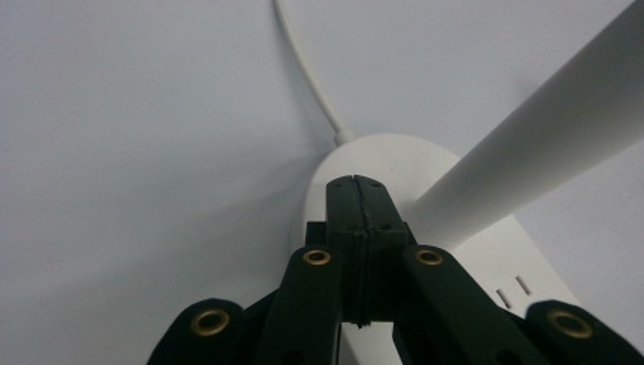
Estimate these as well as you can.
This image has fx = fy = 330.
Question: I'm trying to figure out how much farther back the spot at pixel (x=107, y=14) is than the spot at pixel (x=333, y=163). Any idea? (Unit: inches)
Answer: It's 1.9 inches deeper.

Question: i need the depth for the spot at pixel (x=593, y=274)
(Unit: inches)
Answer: I'd estimate 7.4 inches.

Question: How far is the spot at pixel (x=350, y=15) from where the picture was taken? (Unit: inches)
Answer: I'd estimate 9.8 inches.

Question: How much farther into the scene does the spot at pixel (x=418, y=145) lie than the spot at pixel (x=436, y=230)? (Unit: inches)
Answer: It's 1.7 inches farther away.

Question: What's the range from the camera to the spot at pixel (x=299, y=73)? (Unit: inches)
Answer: Depth: 8.1 inches.

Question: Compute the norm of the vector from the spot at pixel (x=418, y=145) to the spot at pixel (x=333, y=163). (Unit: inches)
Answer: ~1.8 inches

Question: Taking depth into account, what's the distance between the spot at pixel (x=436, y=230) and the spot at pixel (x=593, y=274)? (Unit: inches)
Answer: That's roughly 5.5 inches.

